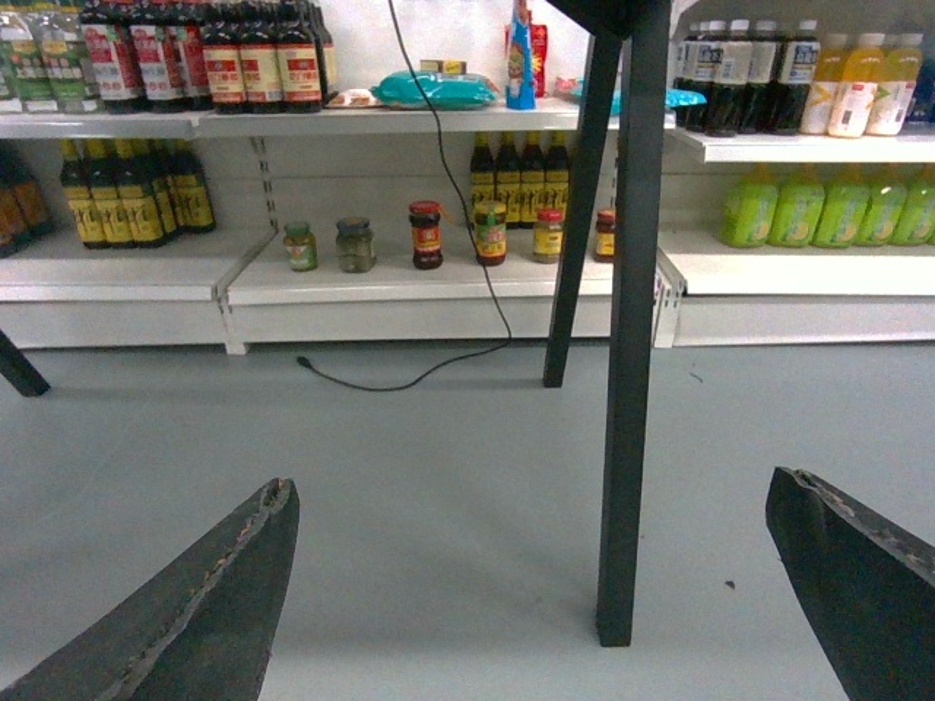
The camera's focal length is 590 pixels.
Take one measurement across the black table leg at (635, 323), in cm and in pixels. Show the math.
Real size: about 3.9 cm
Edge pixels: (613, 322), (651, 324)
Size in pixels = sqrt((651 - 613)^2 + (324 - 322)^2) = 38 px
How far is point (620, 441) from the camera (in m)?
0.636
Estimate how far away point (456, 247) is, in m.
1.368
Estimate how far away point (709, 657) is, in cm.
67.6
